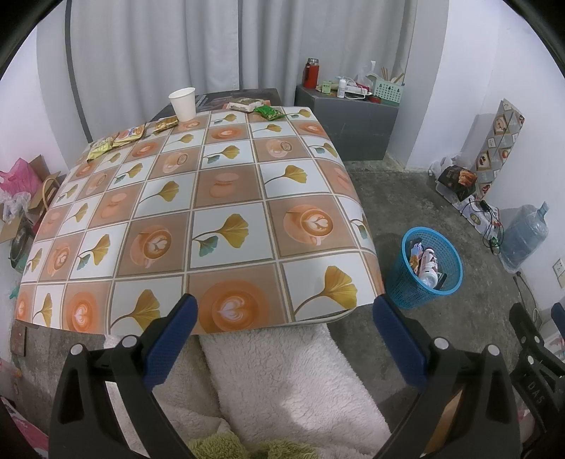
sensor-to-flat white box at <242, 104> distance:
48.6 centimetres.
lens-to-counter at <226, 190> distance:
29.7 centimetres.
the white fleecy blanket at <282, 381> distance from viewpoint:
16.3 centimetres.
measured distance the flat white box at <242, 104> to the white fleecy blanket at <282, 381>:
58.3 centimetres.
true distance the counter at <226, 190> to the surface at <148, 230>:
12.3 centimetres.
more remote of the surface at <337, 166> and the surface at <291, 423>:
The surface at <337, 166>.
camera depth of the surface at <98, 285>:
19.3 centimetres.
